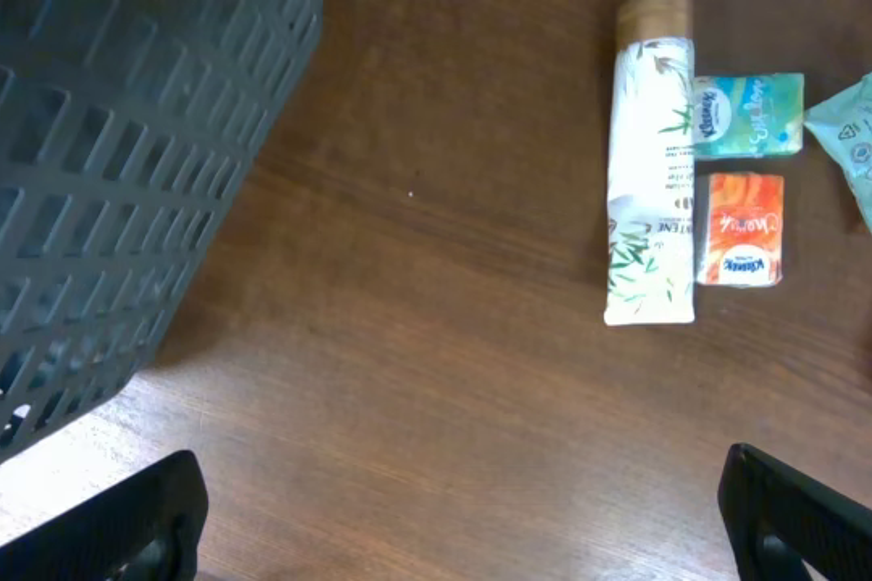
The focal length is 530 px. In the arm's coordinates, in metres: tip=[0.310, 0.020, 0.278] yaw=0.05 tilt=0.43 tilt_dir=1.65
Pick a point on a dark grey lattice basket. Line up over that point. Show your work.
Dark grey lattice basket: at (118, 96)
Going straight down, the gripper lands at: (471, 327)
Gap right in the image ~ -0.135 m
Gap up in the image ~ 0.105 m
Image right, in the arm's axes = (cos(yaw), sin(yaw)) = (cos(0.05), sin(0.05)) = (0.999, 0.050)
Image up, in the arm's axes = (-sin(yaw), cos(yaw)) = (-0.050, 0.999)
Move = gap right * image right + gap up * image up = -0.135 * (0.999, 0.050) + 0.105 * (-0.050, 0.999) = (-0.140, 0.098) m
Goal = tip + move = (0.310, 0.020) + (-0.140, 0.098) = (0.170, 0.118) m
Length of the move = sqrt((-0.140)**2 + 0.098**2) = 0.171 m
Lined up already (within 0.02 m)? 0.171 >= 0.02, so no
